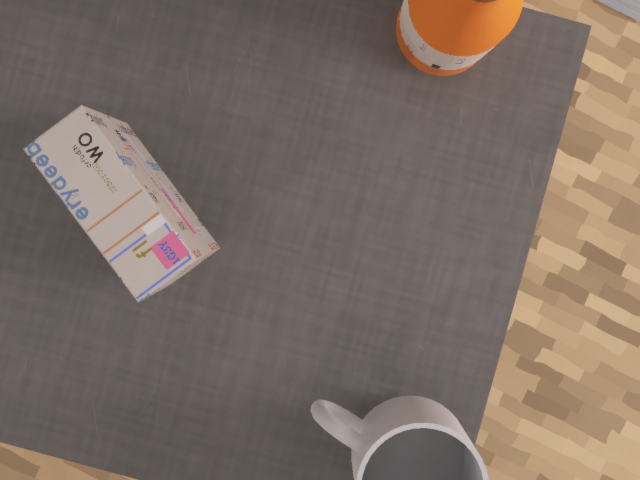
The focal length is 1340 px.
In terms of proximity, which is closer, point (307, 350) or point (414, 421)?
point (414, 421)

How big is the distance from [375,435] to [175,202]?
0.588 feet

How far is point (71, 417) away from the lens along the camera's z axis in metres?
0.859

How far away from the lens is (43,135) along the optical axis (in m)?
0.687

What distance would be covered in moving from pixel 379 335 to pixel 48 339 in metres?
0.212

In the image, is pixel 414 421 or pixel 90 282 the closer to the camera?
pixel 414 421

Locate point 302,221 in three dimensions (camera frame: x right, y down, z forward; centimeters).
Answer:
(-1.1, -1.2, 85.5)

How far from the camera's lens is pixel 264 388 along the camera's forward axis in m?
0.859

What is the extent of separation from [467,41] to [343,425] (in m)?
0.230

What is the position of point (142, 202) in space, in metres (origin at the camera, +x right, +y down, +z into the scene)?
(-0.091, -0.019, 0.688)

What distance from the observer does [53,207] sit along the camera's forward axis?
33.66 inches

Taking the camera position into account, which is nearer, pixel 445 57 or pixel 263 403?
pixel 445 57

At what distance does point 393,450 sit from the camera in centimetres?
85.6

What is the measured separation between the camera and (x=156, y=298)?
85.7 centimetres

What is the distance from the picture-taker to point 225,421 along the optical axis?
859 millimetres

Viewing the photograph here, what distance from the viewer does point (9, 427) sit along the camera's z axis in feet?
2.819

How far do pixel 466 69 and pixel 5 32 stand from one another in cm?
29.3
